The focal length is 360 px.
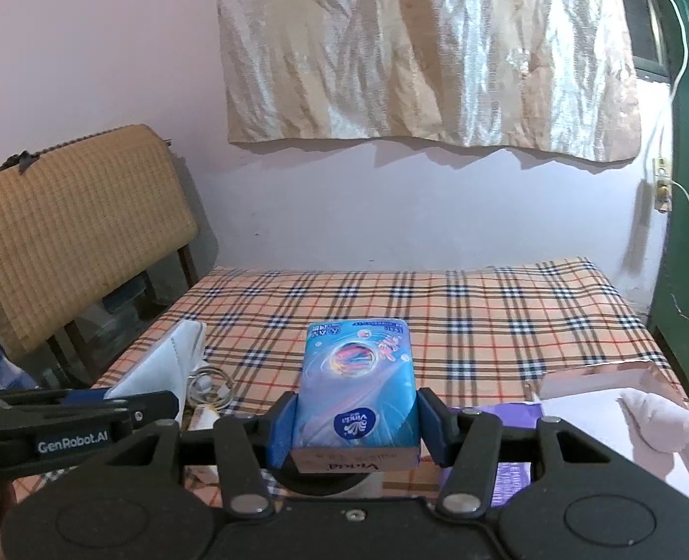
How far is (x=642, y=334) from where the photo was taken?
1.372 feet

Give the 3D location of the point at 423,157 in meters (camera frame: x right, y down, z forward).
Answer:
(0.230, -0.368, 1.023)

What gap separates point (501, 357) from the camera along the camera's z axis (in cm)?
45.2

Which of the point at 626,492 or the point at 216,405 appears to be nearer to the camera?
the point at 626,492

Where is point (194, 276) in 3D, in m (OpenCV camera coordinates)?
(-0.570, -0.022, 1.296)

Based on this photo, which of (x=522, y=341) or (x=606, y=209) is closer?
(x=522, y=341)

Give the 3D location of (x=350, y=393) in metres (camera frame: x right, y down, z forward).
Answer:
(0.002, 0.040, 0.124)

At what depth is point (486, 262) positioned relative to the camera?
3.620 feet

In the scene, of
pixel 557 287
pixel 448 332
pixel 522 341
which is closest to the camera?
pixel 522 341

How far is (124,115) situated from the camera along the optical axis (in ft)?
3.912

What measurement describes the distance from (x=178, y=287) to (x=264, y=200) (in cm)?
59.8

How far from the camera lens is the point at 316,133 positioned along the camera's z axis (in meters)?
1.021

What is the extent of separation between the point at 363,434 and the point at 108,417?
0.356ft

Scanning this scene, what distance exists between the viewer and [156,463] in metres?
0.062

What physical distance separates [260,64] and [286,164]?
1.153 feet

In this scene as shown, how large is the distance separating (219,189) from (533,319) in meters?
1.131

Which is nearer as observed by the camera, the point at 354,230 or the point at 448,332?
the point at 448,332

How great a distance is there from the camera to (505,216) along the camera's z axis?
1.025 metres

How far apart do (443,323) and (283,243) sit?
84.7cm

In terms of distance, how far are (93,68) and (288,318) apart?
1.538m

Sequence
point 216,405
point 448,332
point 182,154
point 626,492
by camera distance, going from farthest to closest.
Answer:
1. point 182,154
2. point 448,332
3. point 216,405
4. point 626,492

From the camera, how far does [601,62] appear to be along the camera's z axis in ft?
2.294

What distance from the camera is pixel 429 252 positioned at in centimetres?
114.6
